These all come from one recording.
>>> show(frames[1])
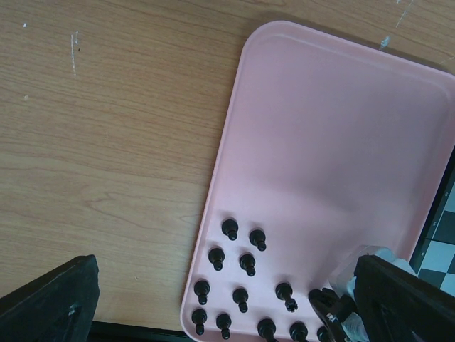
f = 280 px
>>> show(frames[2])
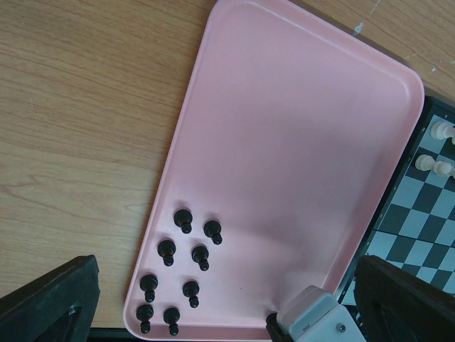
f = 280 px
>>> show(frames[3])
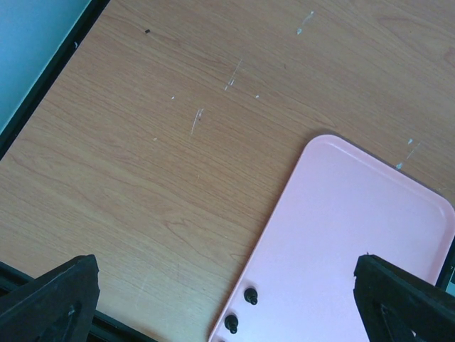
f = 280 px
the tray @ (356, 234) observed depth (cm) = 34.2
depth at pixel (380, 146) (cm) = 35.9
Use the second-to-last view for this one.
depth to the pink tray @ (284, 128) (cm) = 24.3
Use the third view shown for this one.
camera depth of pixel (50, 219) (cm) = 30.7
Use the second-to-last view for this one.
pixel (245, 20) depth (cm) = 20.6
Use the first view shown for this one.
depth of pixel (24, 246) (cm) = 24.8
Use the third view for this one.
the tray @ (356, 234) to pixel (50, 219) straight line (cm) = 36.1
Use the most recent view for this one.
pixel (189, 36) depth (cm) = 34.5
